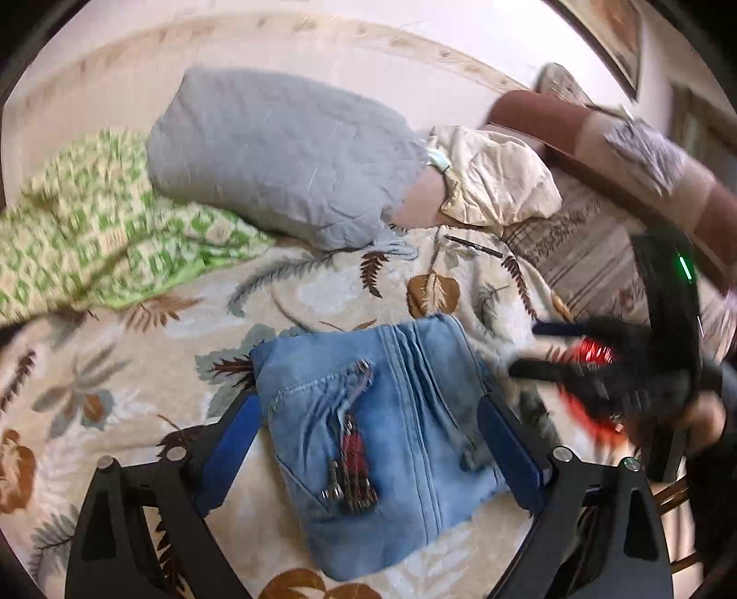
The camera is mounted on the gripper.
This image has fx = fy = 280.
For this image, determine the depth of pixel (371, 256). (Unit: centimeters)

About 52.3 centimeters.

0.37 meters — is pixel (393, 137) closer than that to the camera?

No.

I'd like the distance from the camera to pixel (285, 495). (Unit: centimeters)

About 19.8 centimeters.

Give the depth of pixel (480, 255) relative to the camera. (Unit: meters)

About 0.618 meters.

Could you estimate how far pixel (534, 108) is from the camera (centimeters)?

About 65.1 centimeters.

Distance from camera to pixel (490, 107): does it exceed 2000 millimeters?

No.

